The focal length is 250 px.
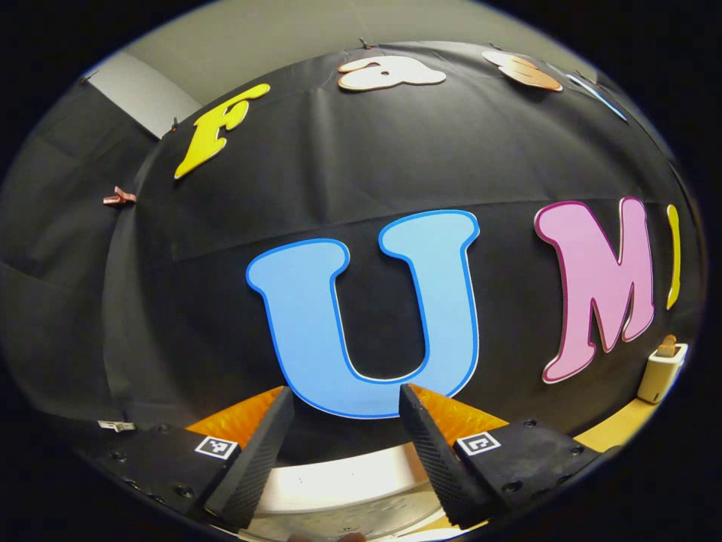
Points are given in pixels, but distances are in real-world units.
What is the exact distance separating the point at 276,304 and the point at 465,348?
0.862 ft

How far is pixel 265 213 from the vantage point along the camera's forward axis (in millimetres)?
347

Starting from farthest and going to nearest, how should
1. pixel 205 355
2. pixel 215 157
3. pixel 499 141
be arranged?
1. pixel 215 157
2. pixel 205 355
3. pixel 499 141

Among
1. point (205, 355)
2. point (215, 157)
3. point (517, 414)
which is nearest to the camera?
point (517, 414)

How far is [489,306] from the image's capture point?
0.273 metres

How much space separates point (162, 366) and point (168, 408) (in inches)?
4.67

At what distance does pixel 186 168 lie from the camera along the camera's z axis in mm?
416

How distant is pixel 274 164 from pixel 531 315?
48.0cm

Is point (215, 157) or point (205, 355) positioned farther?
point (215, 157)

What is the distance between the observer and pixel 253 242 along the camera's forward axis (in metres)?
0.342

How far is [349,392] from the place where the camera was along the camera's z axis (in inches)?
11.20

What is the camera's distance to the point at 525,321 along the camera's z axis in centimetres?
26.2

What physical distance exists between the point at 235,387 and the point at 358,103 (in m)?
0.634

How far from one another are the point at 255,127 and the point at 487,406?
0.721 meters

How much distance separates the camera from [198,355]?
34.3 cm

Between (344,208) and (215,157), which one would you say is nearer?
(344,208)

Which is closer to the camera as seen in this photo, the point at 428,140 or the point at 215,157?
the point at 428,140

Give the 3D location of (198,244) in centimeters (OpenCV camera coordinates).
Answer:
(-29.4, -5.8, 36.5)

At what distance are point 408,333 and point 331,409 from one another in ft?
0.536

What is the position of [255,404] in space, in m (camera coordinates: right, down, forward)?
(-0.057, 0.083, 0.104)

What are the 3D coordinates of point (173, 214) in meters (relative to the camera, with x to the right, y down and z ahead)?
(-0.407, -0.145, 0.397)

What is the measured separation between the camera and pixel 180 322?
356mm

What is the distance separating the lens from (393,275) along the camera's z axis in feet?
0.982
